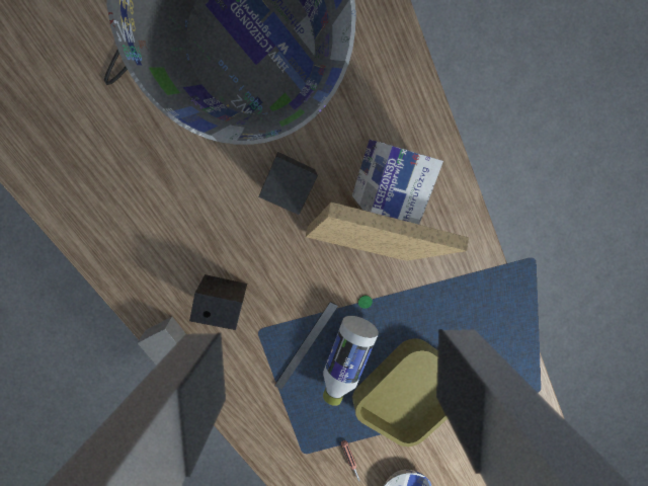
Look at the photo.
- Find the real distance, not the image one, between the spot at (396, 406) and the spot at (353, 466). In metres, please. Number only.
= 0.139
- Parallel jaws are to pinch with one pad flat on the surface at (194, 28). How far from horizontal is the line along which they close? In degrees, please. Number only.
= 90
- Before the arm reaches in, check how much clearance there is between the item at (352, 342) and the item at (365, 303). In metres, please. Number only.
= 0.017
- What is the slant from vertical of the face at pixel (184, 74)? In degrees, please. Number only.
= 11
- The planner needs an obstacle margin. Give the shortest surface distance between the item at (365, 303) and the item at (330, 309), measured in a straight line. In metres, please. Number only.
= 0.031
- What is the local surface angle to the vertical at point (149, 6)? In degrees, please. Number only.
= 10
